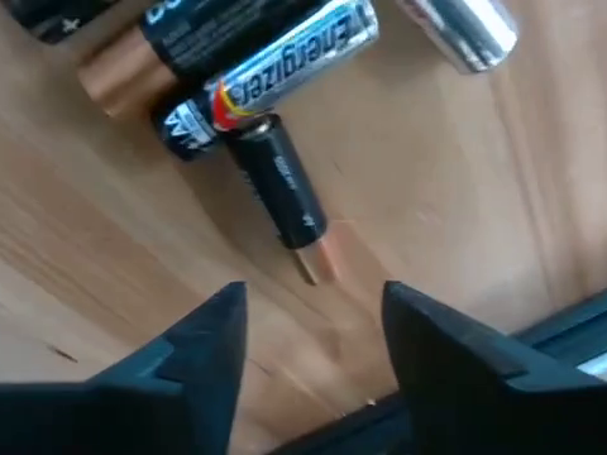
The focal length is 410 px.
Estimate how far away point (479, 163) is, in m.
0.124
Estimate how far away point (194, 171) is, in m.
0.110
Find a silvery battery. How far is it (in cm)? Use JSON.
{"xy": [338, 30], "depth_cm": 8.6}
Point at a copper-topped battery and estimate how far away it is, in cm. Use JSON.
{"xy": [191, 37], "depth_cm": 8.4}
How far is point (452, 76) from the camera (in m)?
0.107
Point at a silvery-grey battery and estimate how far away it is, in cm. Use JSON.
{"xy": [469, 25], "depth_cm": 8.8}
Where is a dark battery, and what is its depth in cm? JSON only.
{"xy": [258, 144], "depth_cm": 9.9}
